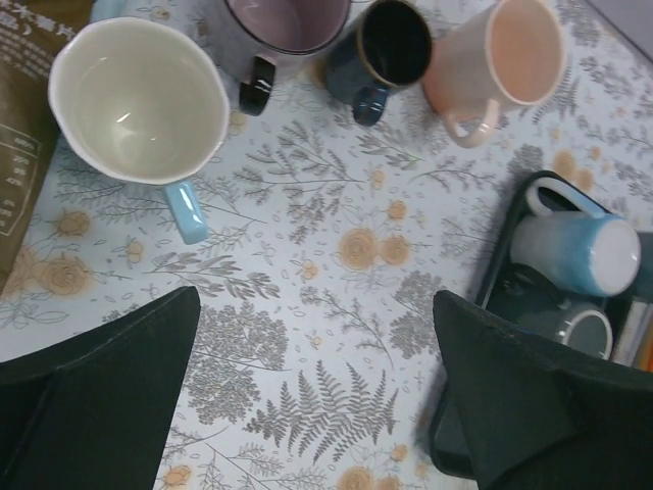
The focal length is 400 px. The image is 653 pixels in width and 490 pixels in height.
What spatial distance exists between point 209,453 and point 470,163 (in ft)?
1.23

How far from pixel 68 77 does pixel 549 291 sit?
1.381 ft

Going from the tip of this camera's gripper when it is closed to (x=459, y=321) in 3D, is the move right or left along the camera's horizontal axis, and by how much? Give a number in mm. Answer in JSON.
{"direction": "right", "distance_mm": 44}

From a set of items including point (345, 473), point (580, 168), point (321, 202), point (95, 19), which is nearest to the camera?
point (95, 19)

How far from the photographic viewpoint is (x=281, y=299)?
0.35 m

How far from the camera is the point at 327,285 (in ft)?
1.21

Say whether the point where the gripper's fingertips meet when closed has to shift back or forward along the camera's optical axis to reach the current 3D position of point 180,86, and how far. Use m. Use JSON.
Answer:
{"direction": "forward", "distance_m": 0.088}

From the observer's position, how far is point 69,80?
19.2 cm

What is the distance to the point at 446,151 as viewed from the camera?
15.99 inches

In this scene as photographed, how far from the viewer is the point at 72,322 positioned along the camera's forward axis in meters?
0.29

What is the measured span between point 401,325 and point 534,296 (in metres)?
0.14

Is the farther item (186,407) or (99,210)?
(186,407)

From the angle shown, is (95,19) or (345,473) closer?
(95,19)

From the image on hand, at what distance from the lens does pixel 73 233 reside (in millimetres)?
289

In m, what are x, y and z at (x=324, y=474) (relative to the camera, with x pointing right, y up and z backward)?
(0.006, -0.218, -0.384)

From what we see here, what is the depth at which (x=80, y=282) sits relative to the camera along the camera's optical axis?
29.3 cm

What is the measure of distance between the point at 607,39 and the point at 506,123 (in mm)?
195

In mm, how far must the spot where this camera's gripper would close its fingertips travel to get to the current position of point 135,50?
163

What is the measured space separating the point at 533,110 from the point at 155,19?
0.39 metres

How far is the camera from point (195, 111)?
247 millimetres

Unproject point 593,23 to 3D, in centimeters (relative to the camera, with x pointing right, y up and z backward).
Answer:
(32.7, 26.7, -47.1)

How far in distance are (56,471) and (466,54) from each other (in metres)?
0.36

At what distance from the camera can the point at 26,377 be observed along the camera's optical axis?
2.64 inches

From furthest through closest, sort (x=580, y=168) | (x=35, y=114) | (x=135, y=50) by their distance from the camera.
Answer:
(x=580, y=168) > (x=35, y=114) > (x=135, y=50)

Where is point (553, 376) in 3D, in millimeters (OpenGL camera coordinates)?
(43, -23, -73)

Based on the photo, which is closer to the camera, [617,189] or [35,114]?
[35,114]

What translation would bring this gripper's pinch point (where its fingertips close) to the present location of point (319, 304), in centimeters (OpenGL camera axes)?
(0.3, -3.3, -21.8)
